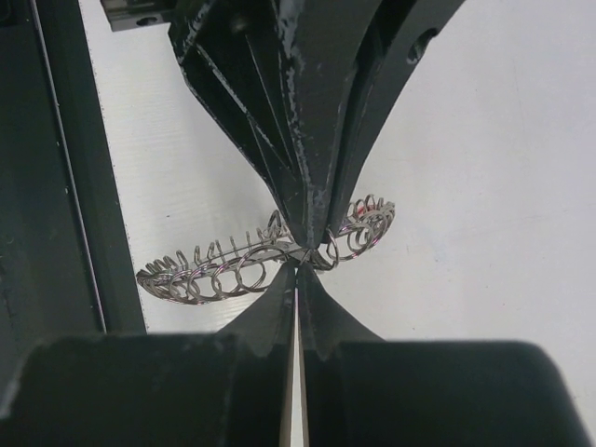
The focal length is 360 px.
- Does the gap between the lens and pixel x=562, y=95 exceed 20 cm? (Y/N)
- Y
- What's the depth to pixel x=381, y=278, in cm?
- 37.5 cm
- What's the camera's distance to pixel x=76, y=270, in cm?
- 30.7 cm
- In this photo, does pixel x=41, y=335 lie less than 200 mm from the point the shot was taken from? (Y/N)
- N
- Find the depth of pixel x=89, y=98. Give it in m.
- 0.312 m
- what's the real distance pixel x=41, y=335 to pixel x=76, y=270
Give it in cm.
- 5.9 cm
